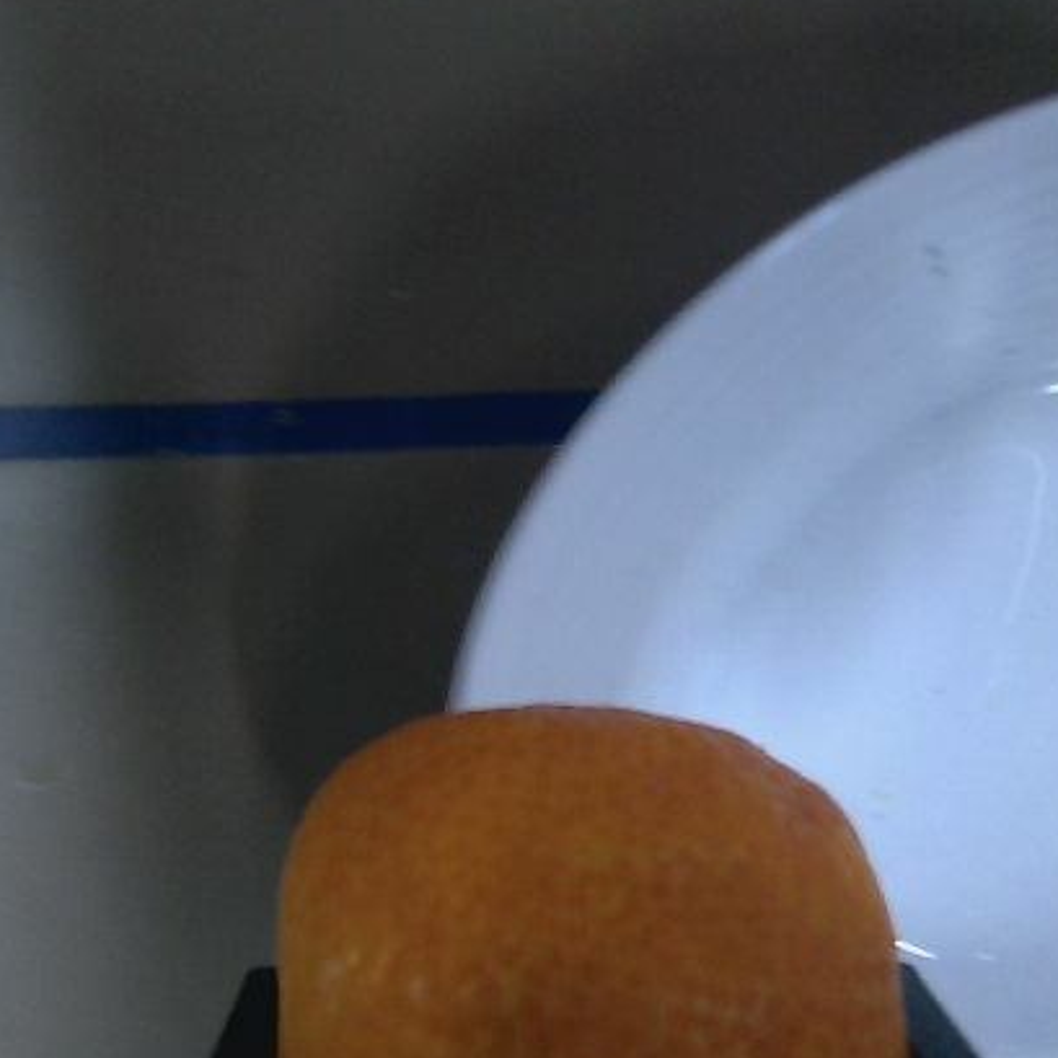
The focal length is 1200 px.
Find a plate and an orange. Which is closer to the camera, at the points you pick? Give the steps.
Plate: pixel (927, 516), depth ≈ 21.5 cm
Orange: pixel (588, 948), depth ≈ 13.2 cm
Compare the depths: 13.2 < 21.5
Closer to the camera: orange
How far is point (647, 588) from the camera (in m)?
0.20
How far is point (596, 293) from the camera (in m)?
0.20
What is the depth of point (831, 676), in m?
0.23
